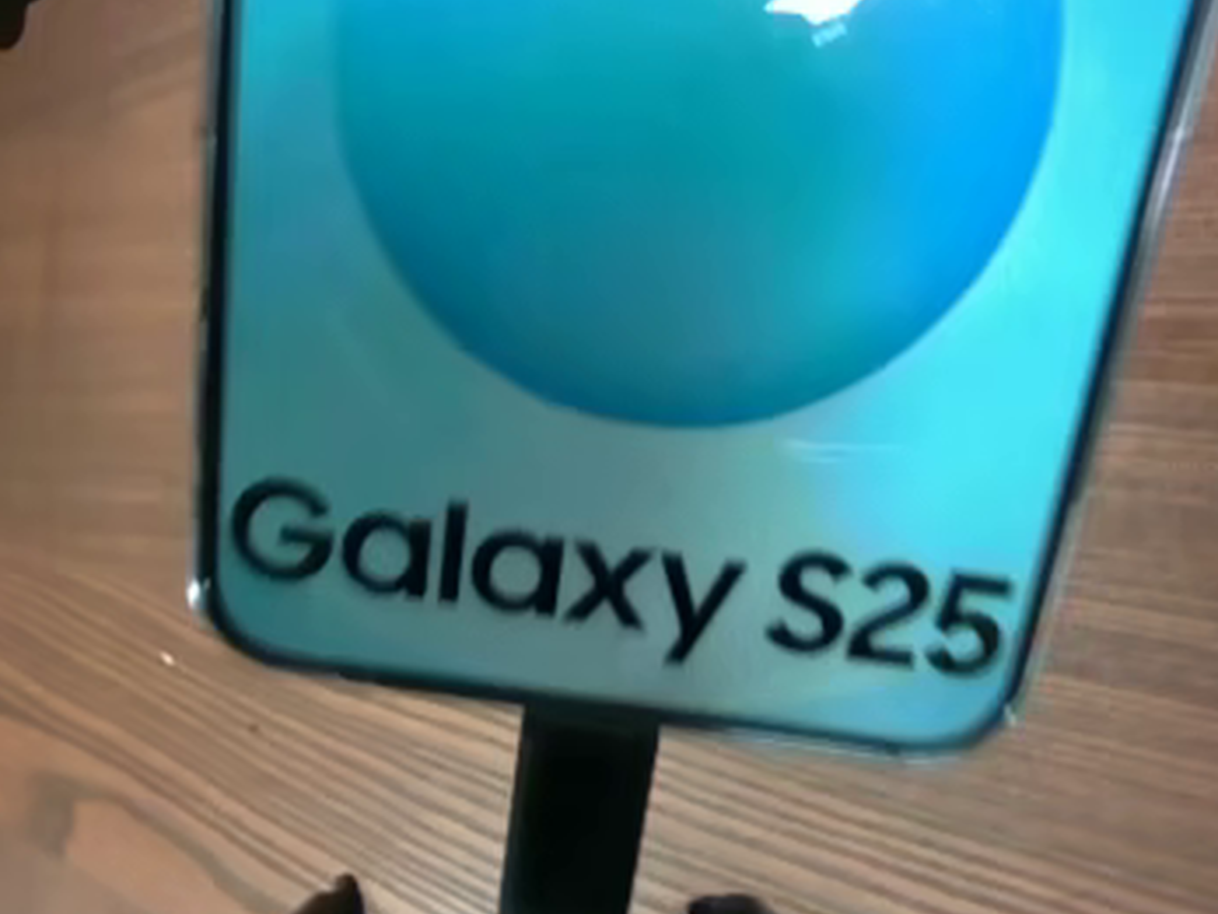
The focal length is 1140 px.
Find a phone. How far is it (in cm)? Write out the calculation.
Position in the image: (694, 169)
Edge pixels: (208, 293), (1117, 329)
Size in the image = √((1117 - 208)² + (329 - 293)²) = 910 px
Physical size ≈ 6.4 cm
Depth = focal length · physical size / size in the image = 1140 · 6.4 / 910 = 8.0 cm
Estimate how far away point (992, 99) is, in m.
0.075
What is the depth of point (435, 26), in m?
0.076
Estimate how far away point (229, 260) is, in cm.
8.3
